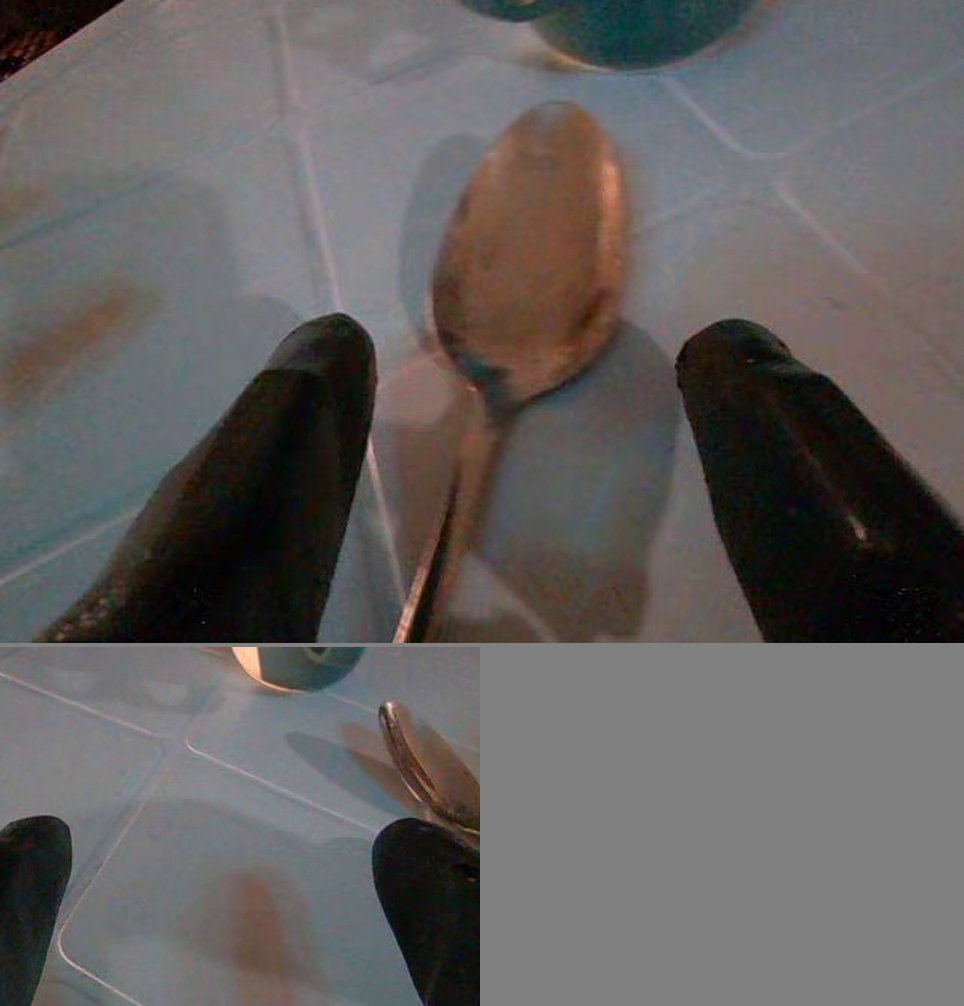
Query: Between the spoon at (x=420, y=765) and the spot at pixel (x=408, y=944), how far is it, in meters? Leave out the unit.
Result: 0.12
Query: What's the z-distance of the spoon at (x=420, y=765) from the camera, in meters? Leave out the unit.
Result: 0.20
Query: depth of the spot at pixel (x=294, y=722)
Use meters. Leave out the unit.
Result: 0.23
Query: 0.062 m — is the spot at pixel (x=105, y=821) closer than that to the camera?
Result: no
